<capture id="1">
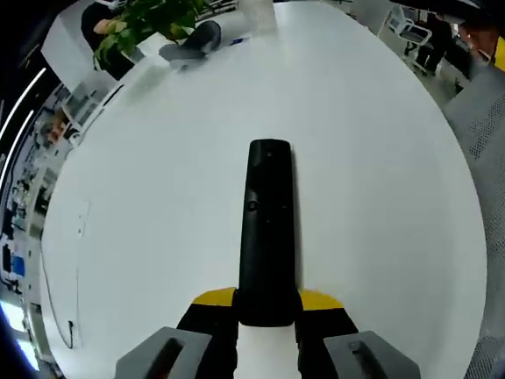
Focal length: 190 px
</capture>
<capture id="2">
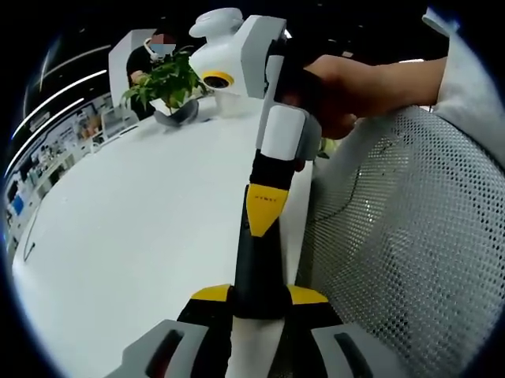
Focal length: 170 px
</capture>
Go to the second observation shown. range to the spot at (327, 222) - 17.2 cm
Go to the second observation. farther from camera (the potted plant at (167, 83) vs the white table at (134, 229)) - the potted plant
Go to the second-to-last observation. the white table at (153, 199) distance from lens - 19.7 cm
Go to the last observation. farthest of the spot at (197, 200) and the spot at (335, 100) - the spot at (197, 200)
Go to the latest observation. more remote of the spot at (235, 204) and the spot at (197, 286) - the spot at (235, 204)
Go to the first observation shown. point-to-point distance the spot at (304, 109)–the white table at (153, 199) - 20.3 cm
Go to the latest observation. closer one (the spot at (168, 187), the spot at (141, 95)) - the spot at (168, 187)
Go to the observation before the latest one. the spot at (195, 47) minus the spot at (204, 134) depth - 14.6 cm
